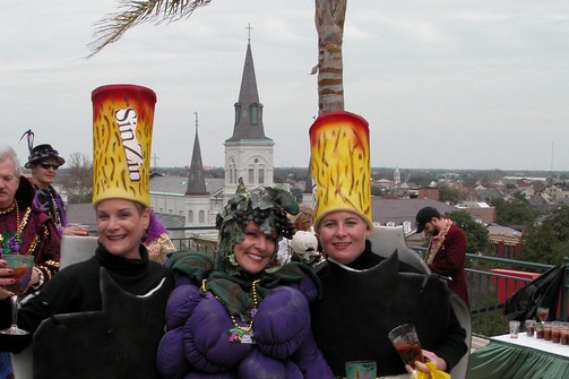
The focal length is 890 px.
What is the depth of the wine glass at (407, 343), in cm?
265.0
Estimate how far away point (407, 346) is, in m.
2.607
